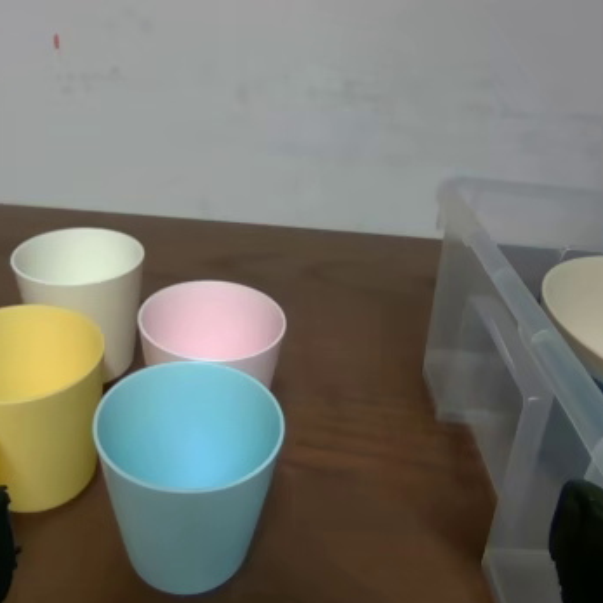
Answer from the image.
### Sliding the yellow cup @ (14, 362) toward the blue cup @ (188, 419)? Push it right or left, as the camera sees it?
right

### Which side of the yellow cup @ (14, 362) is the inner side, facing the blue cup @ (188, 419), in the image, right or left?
right

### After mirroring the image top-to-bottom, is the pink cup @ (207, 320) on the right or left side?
left

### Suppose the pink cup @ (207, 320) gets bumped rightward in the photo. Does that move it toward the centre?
yes

